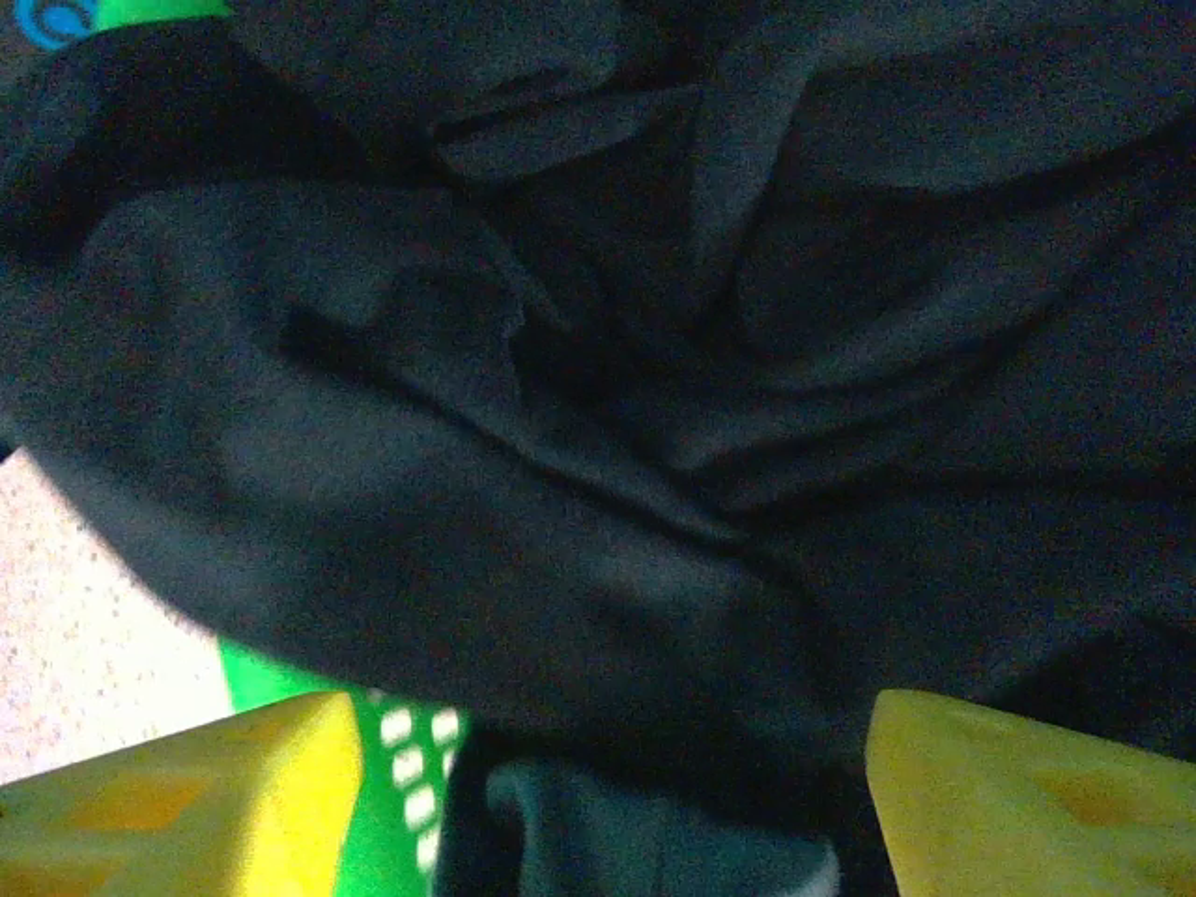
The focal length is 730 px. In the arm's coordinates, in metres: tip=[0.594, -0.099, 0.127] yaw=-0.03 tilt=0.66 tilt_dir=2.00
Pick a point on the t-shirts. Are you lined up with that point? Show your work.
T-shirts: pixel (617, 374)
Where the gripper would land if lowered straight down: (669, 686)
Offset right in the image ≈ -0.013 m
Offset up in the image ≈ 0.057 m
Image right, in the arm's axes = (cos(yaw), sin(yaw)) = (cos(-0.03), sin(-0.03)) = (1.000, -0.030)
Image up, in the arm's axes = (-sin(yaw), cos(yaw)) = (0.030, 1.000)
Move = offset right · image right + offset up · image up = -0.013 · (1.000, -0.030) + 0.057 · (0.030, 1.000) = (-0.011, 0.057) m
New position = tip + move = (0.594, -0.099) + (-0.011, 0.057) = (0.583, -0.042) m
Distance to move = √((-0.011)² + 0.057²) = 0.058 m
Lined up (within 0.02 m)? 0.058 ≥ 0.02, so no
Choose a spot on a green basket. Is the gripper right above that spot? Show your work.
Green basket: pixel (281, 677)
Where the gripper would land if lowered straight down: (669, 686)
Offset right in the image ≈ -0.062 m
Offset up in the image ≈ 0.001 m
Image right, in the arm's axes = (cos(yaw), sin(yaw)) = (cos(-0.03), sin(-0.03)) = (1.000, -0.030)
Image up, in the arm's axes = (-sin(yaw), cos(yaw)) = (0.030, 1.000)
Move = offset right · image right + offset up · image up = -0.062 · (1.000, -0.030) + 0.001 · (0.030, 1.000) = (-0.062, 0.003) m
New position = tip + move = (0.594, -0.099) + (-0.062, 0.003) = (0.532, -0.096) m
Distance to move = √((-0.062)² + 0.003²) = 0.062 m
Lined up (within 0.02 m)? 0.062 ≥ 0.02, so no
